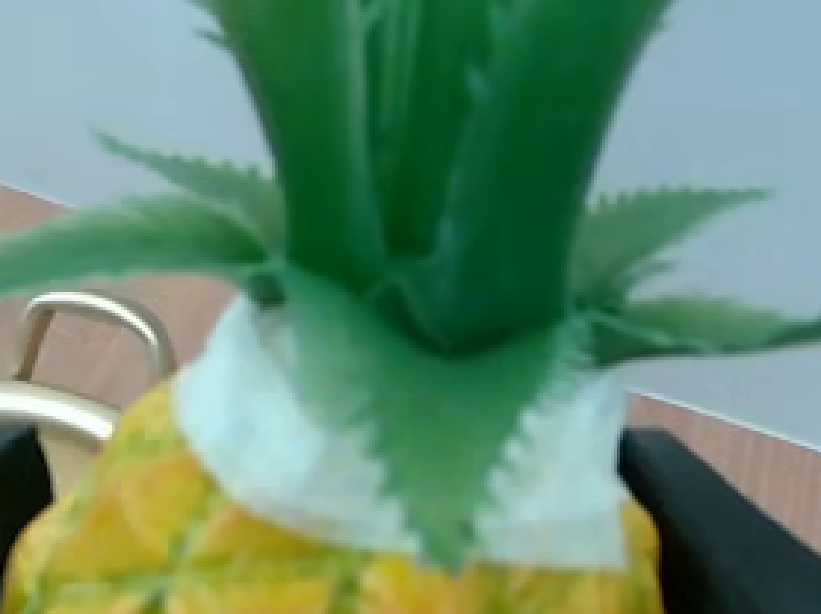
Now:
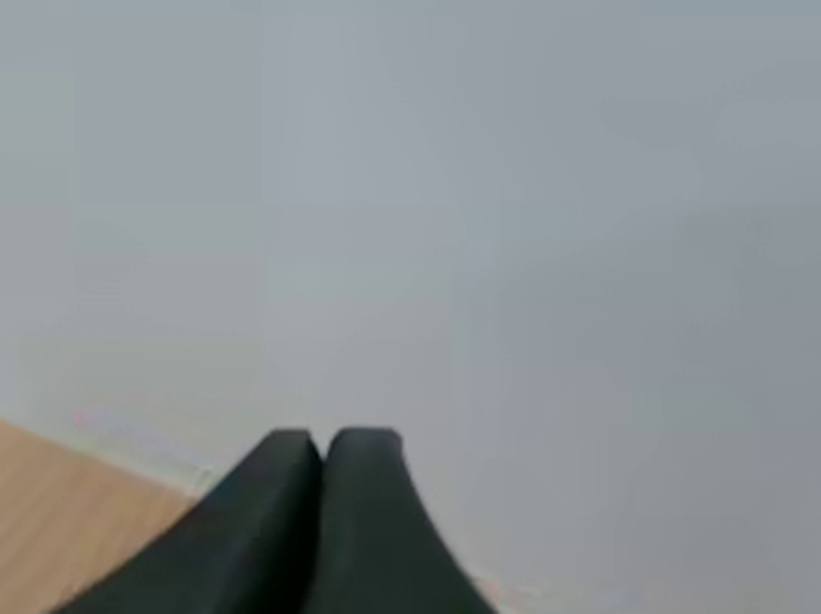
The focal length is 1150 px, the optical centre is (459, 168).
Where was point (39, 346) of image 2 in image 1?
out of view
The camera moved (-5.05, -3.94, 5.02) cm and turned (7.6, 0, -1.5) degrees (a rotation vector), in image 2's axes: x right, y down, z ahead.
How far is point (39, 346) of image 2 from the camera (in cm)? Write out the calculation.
Match in image 1: out of view, so can't triangulate
Depth by eye ≈ 44.2 cm
